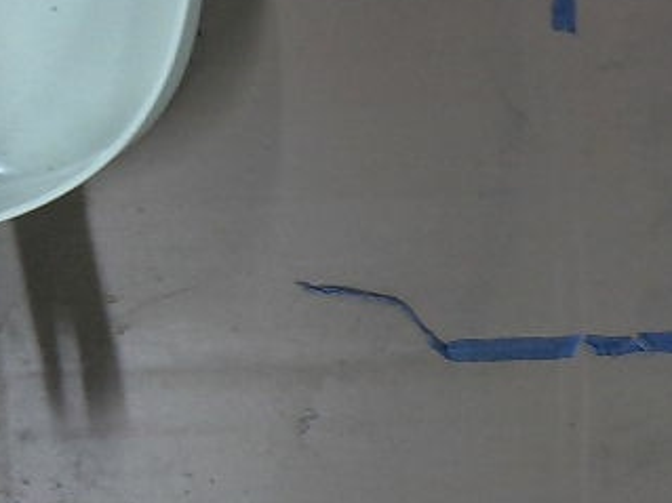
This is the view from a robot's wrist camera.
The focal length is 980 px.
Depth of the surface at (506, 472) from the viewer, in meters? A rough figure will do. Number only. 0.43
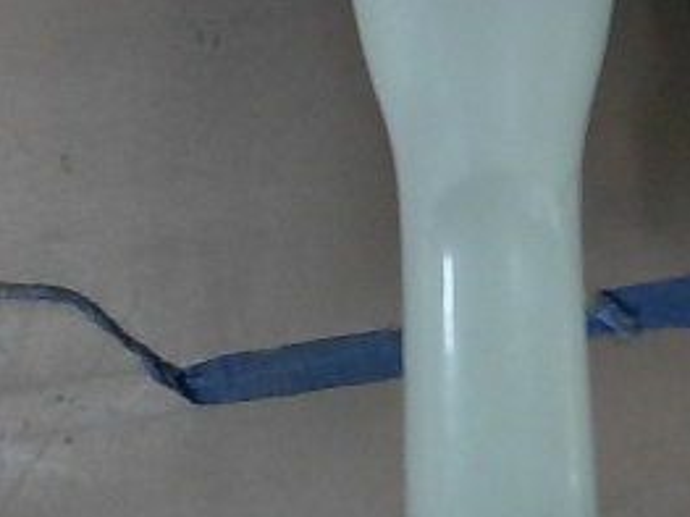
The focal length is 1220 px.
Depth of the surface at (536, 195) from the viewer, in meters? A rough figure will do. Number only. 0.15
